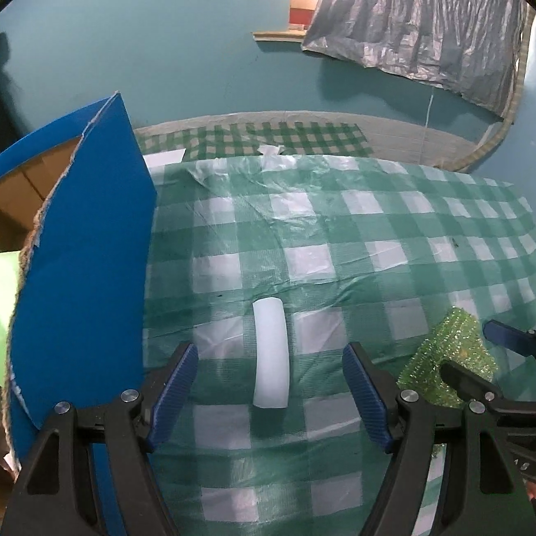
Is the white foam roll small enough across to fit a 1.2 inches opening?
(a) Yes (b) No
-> (a) Yes
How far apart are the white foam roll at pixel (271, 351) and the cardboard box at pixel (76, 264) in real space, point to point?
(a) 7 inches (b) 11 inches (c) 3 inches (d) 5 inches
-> (d) 5 inches
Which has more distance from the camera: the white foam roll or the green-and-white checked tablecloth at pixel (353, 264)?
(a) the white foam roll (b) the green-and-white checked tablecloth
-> (b) the green-and-white checked tablecloth
